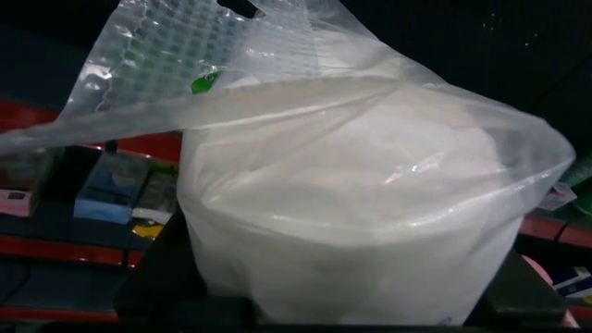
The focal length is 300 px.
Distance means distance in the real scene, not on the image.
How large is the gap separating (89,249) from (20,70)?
1.550 ft

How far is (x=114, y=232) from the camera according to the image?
29.45 inches

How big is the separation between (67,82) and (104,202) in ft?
1.389

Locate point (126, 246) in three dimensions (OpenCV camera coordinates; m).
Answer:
(-0.425, 0.202, 0.745)

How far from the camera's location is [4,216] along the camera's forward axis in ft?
2.110

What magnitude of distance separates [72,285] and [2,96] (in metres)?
0.783

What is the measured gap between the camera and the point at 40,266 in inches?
34.84

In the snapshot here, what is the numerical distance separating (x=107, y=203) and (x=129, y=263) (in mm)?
162

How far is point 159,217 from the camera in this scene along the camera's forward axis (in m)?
0.790

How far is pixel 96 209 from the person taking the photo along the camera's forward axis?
0.732 metres

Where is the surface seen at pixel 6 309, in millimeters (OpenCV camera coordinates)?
(-831, 411, 853)

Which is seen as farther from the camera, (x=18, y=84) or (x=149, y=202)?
(x=149, y=202)

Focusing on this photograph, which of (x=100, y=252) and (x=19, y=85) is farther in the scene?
(x=100, y=252)

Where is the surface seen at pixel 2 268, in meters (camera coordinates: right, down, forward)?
(-0.848, 0.298, 0.859)

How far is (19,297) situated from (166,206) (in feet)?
1.762

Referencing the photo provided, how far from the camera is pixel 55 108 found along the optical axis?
0.372 m

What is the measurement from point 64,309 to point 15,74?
79.6 cm

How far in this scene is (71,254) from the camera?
699 millimetres

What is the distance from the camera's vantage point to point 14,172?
2.174 ft

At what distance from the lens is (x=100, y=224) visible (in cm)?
74.0
